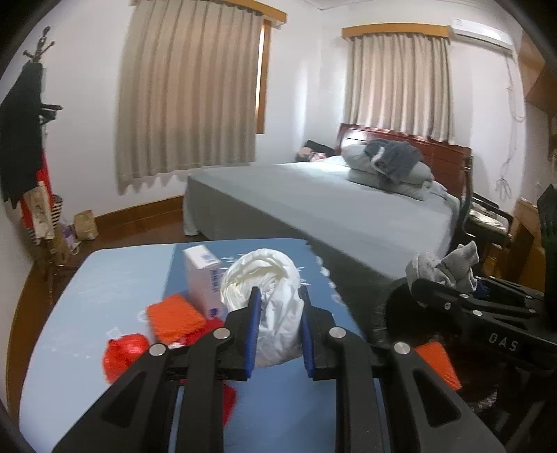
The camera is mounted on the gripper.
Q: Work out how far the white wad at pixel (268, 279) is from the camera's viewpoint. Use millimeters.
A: 120
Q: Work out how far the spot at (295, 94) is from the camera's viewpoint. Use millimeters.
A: 2487
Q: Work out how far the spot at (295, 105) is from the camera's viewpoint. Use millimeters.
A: 2569
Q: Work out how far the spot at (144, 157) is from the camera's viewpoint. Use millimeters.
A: 1589
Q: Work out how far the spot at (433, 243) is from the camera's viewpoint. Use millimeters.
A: 699
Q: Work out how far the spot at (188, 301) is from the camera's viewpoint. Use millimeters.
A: 332
